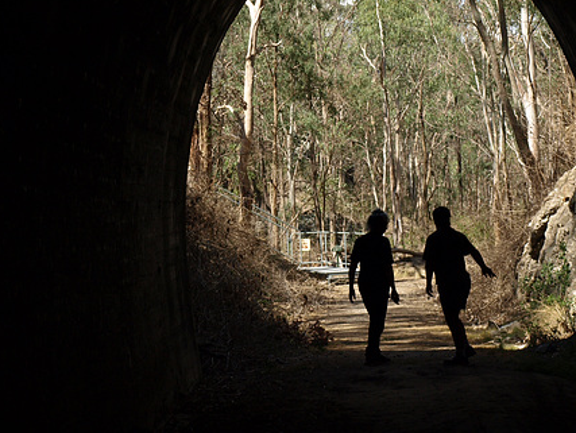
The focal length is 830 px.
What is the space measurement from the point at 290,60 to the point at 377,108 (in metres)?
13.4

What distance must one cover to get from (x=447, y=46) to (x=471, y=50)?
1939 millimetres

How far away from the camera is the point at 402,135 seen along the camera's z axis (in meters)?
51.7

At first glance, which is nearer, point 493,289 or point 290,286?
point 493,289

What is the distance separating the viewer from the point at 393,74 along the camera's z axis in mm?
47445

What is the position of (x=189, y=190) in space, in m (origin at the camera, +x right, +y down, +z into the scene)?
(-1.83, -0.48, 15.63)

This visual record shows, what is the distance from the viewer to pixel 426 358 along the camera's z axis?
11113 mm

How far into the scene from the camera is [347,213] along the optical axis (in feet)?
196

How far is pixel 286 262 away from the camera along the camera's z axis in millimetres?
24711

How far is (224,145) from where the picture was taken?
37302mm

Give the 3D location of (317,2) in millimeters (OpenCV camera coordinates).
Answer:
(1427, -10408, 40027)

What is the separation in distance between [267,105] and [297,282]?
69.9 ft

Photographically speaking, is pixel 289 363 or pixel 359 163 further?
pixel 359 163

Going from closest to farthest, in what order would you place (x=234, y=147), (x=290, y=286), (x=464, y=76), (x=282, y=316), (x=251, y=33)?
(x=282, y=316)
(x=290, y=286)
(x=251, y=33)
(x=234, y=147)
(x=464, y=76)

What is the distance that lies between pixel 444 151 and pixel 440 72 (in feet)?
42.3

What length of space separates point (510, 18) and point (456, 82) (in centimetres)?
1235

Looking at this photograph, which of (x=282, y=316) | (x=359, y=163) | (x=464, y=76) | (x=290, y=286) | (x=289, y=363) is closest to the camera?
(x=289, y=363)

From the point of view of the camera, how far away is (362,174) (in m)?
60.8

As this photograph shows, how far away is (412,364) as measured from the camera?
9.94 metres

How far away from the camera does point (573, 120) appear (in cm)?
1478

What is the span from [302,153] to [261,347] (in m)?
38.0

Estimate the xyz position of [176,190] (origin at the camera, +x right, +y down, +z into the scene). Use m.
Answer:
(-1.09, -0.25, 8.16)

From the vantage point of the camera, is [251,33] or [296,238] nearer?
[251,33]
